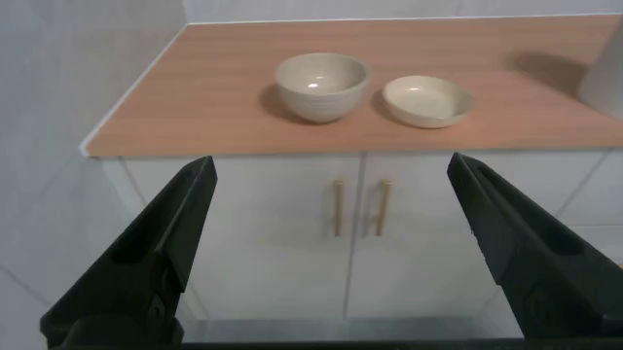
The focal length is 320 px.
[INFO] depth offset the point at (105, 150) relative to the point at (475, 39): -297 millimetres.
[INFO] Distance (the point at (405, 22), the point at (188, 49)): 533 millimetres.
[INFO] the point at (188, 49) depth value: 690 millimetres.
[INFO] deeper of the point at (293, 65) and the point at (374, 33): The point at (374, 33).
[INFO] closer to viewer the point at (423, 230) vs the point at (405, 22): The point at (423, 230).
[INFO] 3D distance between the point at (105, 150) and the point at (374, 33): 621 millimetres.
